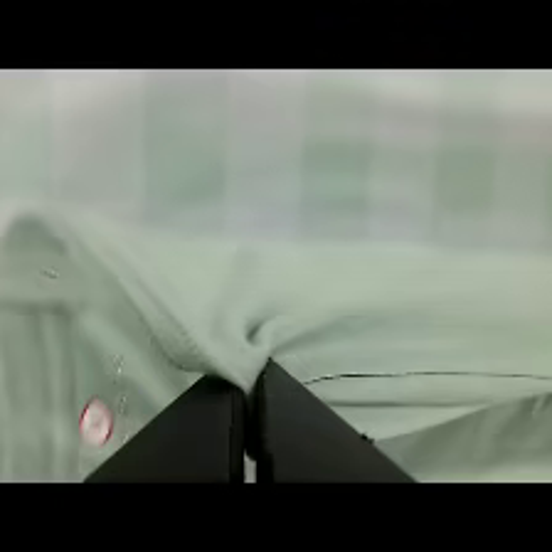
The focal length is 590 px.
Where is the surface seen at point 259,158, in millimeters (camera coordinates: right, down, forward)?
(1, -61, 286)

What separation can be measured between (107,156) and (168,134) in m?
0.030

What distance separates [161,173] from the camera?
10.81 inches

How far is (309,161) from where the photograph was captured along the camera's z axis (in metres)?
0.293

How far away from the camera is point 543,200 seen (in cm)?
33.6

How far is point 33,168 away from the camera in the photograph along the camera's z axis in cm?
25.8

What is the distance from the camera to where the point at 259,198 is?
0.289 m

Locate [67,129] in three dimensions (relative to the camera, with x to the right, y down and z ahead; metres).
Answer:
(-0.083, -0.069, 0.259)

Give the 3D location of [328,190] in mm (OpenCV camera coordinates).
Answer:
(36, -48, 299)

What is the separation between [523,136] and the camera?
1.073 feet

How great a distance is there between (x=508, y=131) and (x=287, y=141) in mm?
128

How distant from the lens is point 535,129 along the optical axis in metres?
0.329

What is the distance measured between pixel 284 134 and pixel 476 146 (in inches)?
4.31

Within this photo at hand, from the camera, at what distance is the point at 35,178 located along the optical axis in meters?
0.259

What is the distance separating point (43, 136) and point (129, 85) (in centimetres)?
4.4

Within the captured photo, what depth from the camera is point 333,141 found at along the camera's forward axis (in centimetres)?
29.5

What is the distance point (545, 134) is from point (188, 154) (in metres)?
0.202

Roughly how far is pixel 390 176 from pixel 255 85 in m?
0.084
